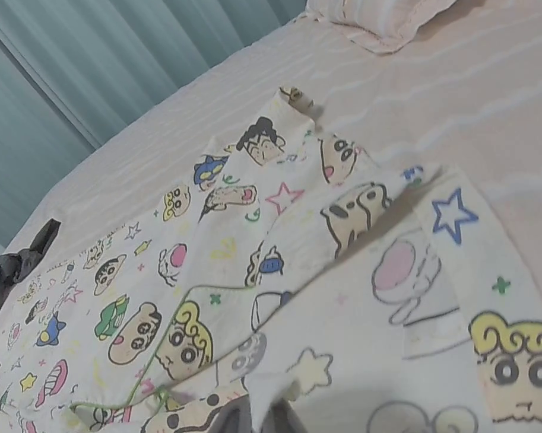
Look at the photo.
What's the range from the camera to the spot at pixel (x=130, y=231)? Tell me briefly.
Depth: 362 mm.
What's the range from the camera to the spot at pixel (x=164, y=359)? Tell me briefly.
Depth: 167 mm.
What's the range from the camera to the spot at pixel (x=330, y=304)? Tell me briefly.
Depth: 155 mm.
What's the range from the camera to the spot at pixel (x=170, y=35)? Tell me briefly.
Depth: 1338 mm.
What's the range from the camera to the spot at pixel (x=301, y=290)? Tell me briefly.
Depth: 171 mm.
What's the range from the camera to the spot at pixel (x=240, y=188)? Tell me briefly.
Depth: 283 mm.
